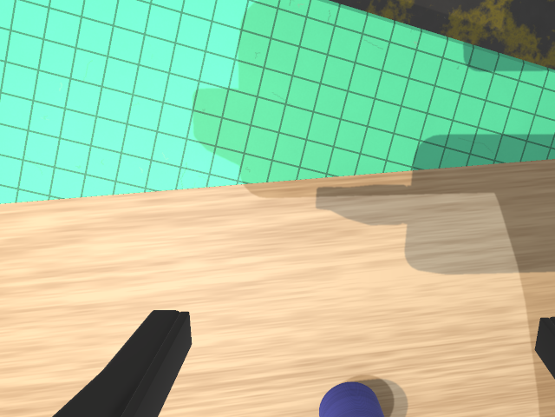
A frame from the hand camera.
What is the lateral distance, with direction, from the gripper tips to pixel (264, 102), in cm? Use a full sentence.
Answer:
Lining my fingers up with pixel (264, 102) takes a sideways move of 4.0 centimetres to the left.
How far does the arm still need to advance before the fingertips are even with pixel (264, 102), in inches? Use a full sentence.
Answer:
The forward offset of pixel (264, 102) from the gripper's fingertips along the gripper's pointing direction is 5.0 inches.
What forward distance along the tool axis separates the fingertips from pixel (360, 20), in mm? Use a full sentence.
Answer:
To be level with pixel (360, 20), the gripper must still advance 138 millimetres.
